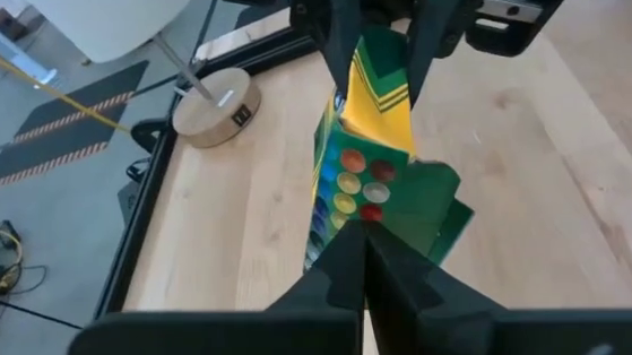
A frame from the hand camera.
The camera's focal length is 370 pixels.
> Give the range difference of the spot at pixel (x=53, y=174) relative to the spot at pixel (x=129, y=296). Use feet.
7.3
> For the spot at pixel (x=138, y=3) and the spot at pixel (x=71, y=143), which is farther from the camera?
spot at pixel (x=71, y=143)
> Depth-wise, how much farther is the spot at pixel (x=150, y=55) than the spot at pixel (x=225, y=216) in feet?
9.2
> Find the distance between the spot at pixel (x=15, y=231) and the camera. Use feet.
7.9
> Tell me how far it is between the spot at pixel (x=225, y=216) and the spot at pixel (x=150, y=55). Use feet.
10.8
